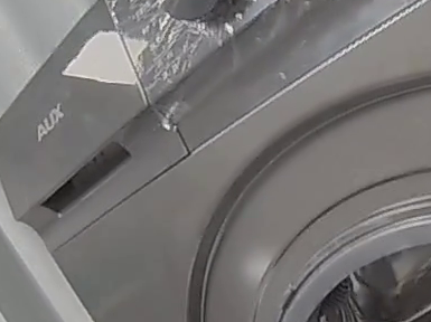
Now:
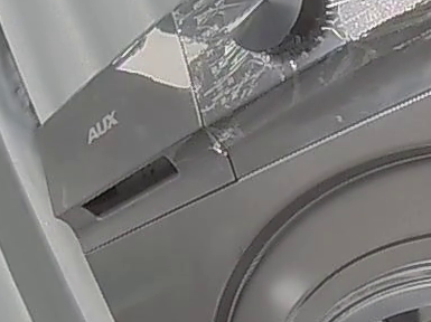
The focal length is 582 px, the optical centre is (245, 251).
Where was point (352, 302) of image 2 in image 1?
[321, 259]
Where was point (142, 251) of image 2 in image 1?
[107, 240]
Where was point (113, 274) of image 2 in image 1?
[82, 269]
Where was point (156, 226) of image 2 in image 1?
[117, 213]
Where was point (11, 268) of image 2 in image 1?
out of view
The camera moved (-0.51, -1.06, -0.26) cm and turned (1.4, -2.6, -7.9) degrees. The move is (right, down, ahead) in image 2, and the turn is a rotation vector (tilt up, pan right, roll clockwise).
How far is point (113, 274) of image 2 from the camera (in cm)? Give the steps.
Same point in image 1: (82, 269)
Lens distortion: small
With the camera's turn undone = (82, 269) rotated by (-1.4, 2.6, 7.9) degrees = (108, 262)
Parallax in y = 262 - 274 = -12 px
Pixels from centre = 262 - 251 = 11 px
Depth = (focal length × move down - pixels from centre × move ahead) / parallax = (582 × (-1.06) - 11 × (-0.26)) / (-12) = (-616.92 - (-2.86)) / (-12) = -614.06 / (-12) = 51.2 cm
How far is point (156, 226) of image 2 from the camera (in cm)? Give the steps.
Same point in image 1: (117, 213)
Lens distortion: small
With the camera's turn undone = (117, 213) rotated by (-1.4, 2.6, 7.9) degrees = (150, 212)
Parallax in y = 212 - 226 = -14 px
Pixels from centre = 212 - 251 = -39 px
Depth = (focal length × move down - pixels from centre × move ahead) / parallax = (582 × (-1.06) - (-39) × (-0.26)) / (-14) = (-616.92 - 10.14) / (-14) = -627.06 / (-14) = 44.8 cm
